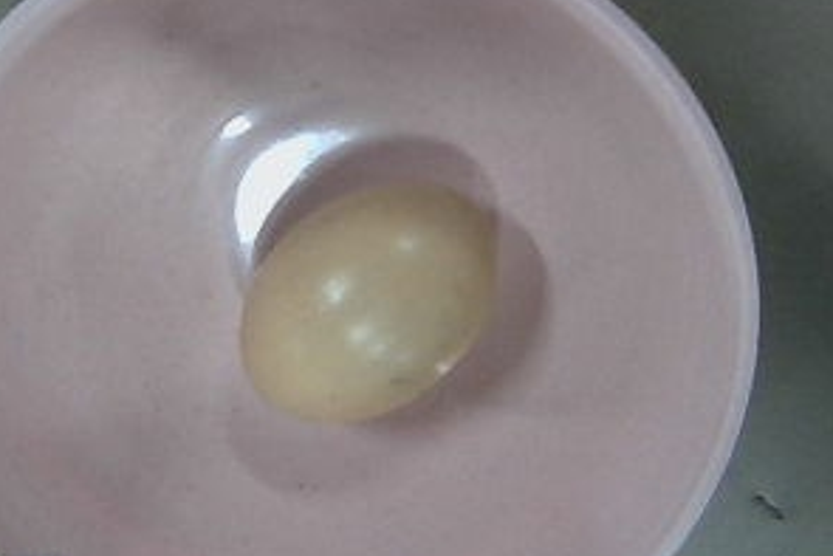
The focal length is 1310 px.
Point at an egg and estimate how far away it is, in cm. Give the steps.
Pixel: (374, 294)
Edge pixels: (244, 303), (492, 303)
Span in pixels = 492 − 244 = 248 px
True span ≈ 4.9 cm
Depth = focal length × true span ÷ span in pixels = 1310 × 4.9 ÷ 248 = 25.9 cm
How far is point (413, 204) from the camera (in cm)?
25.6
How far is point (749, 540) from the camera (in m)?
0.31
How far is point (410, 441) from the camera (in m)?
0.29
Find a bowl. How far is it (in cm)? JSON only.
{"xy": [241, 63], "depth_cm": 27.1}
